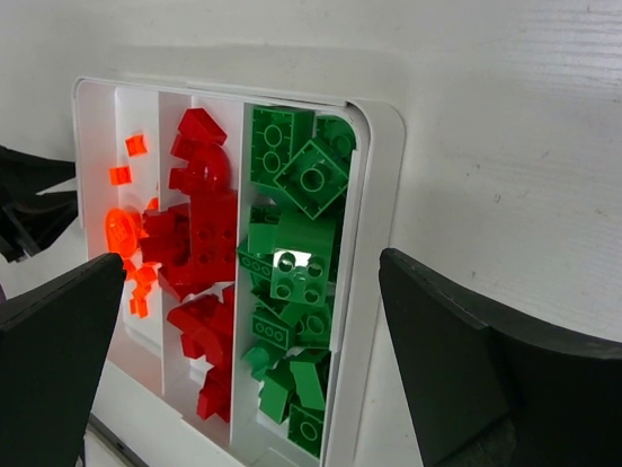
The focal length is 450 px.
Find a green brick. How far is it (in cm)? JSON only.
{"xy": [314, 177], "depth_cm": 24.5}
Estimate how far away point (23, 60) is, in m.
0.499
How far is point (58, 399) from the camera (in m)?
0.102
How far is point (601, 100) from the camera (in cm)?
19.5
